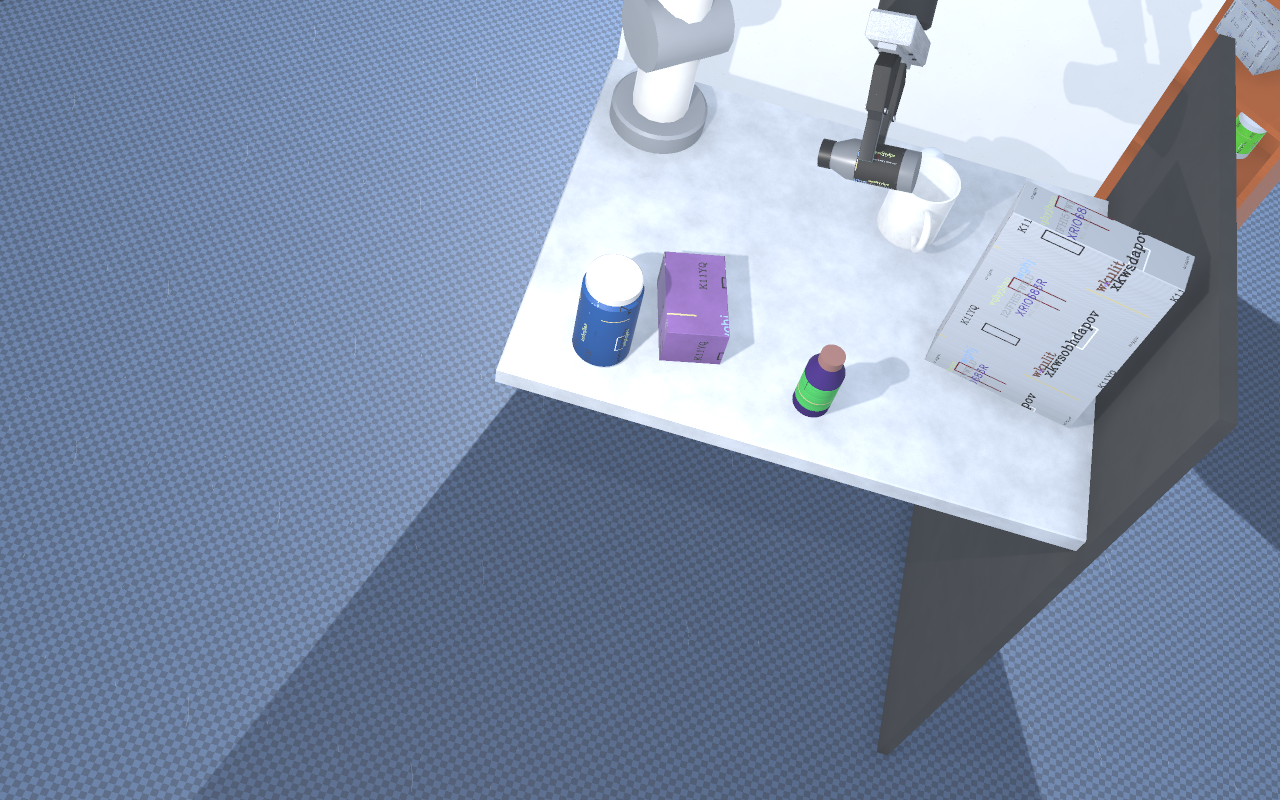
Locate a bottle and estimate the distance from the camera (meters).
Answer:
(820, 381), 1.524 meters

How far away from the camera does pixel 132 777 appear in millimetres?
2054

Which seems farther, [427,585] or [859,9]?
[427,585]

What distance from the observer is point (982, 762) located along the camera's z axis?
2269mm

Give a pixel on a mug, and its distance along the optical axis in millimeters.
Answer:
(916, 214), 1692 millimeters

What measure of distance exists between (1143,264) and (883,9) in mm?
393

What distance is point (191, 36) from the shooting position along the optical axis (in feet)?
9.45

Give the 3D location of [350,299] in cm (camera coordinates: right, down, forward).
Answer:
(-57.4, -19.9, 258.0)

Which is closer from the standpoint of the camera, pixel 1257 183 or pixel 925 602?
pixel 925 602

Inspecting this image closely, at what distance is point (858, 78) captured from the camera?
1922 millimetres

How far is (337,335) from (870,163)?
4.764 ft

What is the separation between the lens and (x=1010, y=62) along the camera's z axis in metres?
1.83

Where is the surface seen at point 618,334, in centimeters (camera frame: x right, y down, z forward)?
(-2.5, -7.6, 151.9)

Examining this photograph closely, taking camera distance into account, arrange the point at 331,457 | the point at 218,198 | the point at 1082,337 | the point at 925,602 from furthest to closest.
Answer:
the point at 218,198 → the point at 331,457 → the point at 925,602 → the point at 1082,337

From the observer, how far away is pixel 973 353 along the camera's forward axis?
1607 mm

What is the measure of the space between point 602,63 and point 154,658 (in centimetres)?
165.1

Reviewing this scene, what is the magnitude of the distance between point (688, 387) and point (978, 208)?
1.743 feet

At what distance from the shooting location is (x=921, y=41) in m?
1.33

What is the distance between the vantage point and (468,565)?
232.2cm
